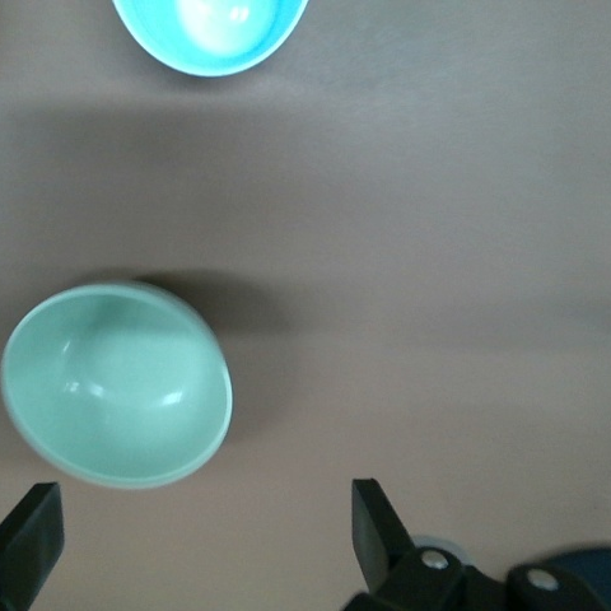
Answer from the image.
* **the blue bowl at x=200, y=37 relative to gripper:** left 0.01 m; up 0.19 m; forward 0.11 m
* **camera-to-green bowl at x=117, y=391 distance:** 0.34 m
